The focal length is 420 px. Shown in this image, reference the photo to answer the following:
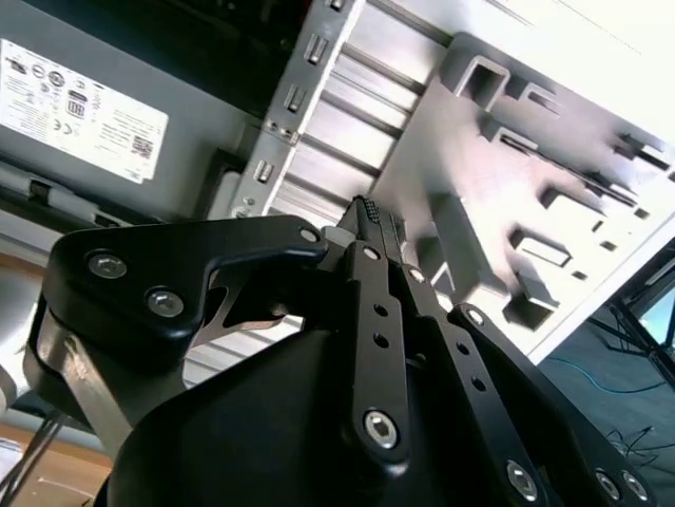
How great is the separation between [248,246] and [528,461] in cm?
7.2

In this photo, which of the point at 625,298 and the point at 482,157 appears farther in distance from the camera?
the point at 625,298

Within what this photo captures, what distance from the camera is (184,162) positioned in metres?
0.213

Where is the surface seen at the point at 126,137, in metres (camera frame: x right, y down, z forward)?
(-0.105, -0.056, 0.208)

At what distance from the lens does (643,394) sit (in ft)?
5.734

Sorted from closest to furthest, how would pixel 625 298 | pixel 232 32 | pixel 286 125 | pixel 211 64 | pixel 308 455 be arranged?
pixel 308 455
pixel 286 125
pixel 211 64
pixel 232 32
pixel 625 298

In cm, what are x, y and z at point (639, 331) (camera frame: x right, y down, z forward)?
(90.0, 24.0, 122.5)

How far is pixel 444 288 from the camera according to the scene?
0.396 m

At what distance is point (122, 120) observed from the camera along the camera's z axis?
0.668 ft

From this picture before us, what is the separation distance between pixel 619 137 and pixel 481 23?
15.1 centimetres

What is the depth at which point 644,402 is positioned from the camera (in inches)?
69.98

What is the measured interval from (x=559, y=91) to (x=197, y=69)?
0.273 m

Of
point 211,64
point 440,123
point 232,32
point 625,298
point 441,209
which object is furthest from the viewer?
point 625,298

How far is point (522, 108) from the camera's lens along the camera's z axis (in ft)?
1.095

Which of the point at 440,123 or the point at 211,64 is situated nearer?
the point at 211,64

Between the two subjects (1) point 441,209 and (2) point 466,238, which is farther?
(1) point 441,209

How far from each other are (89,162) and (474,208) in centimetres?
30.4

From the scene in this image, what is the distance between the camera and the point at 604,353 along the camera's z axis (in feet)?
5.307

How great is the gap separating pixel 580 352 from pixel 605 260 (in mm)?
1440

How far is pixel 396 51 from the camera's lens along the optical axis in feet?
1.056

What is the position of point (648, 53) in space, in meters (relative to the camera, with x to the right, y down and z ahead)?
(0.237, -0.149, 0.314)

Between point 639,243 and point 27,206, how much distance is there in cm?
49.1

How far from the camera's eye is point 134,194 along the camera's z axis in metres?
0.224
